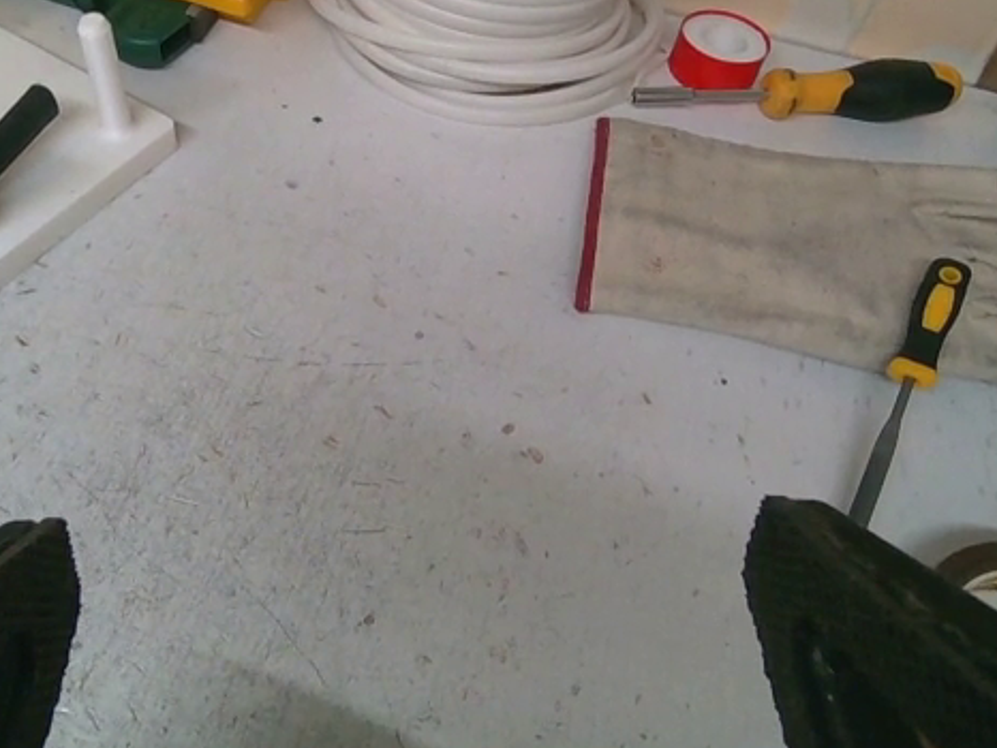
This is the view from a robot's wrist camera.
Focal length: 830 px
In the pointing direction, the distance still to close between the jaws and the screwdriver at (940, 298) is 22 cm.
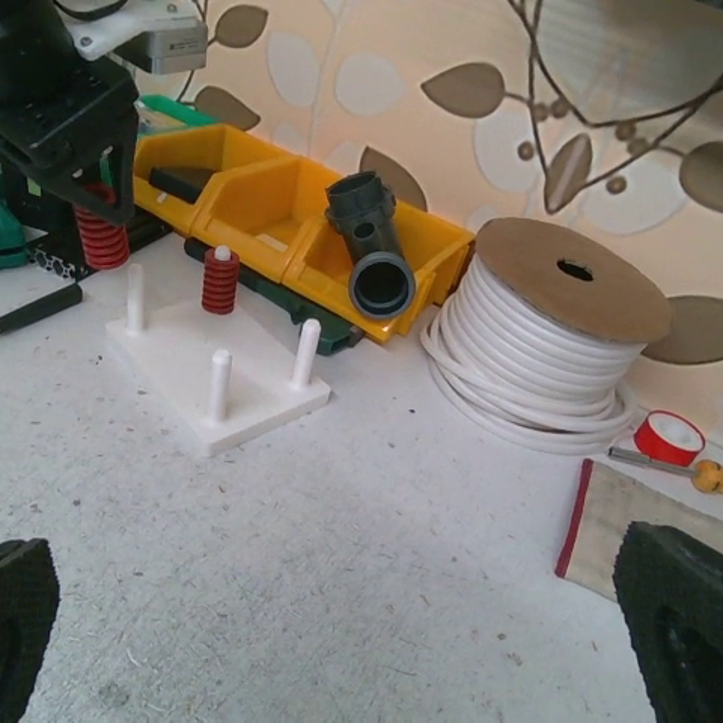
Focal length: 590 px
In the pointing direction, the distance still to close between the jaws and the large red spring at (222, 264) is 40 cm.
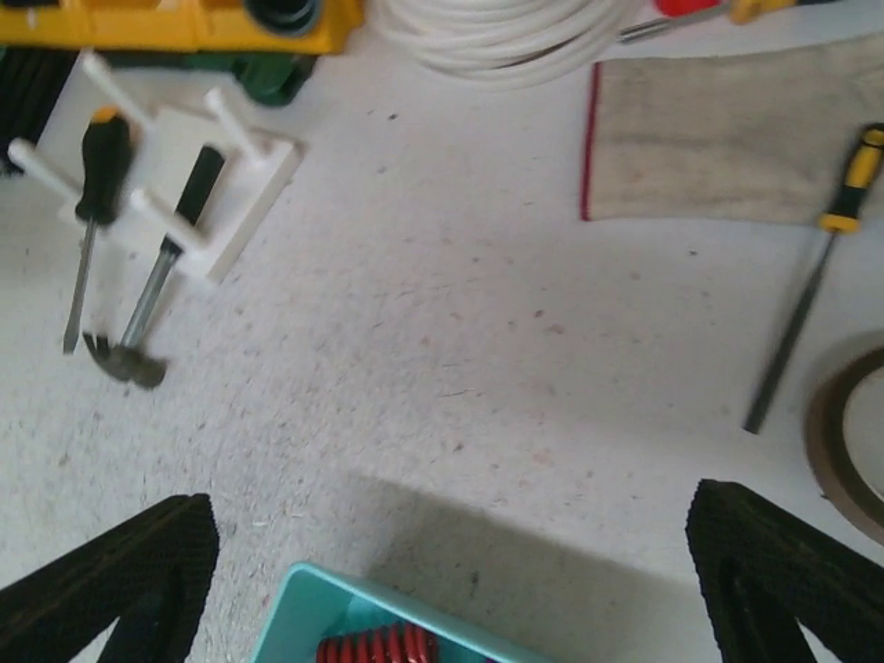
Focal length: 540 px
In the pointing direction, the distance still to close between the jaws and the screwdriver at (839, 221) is 20 cm.
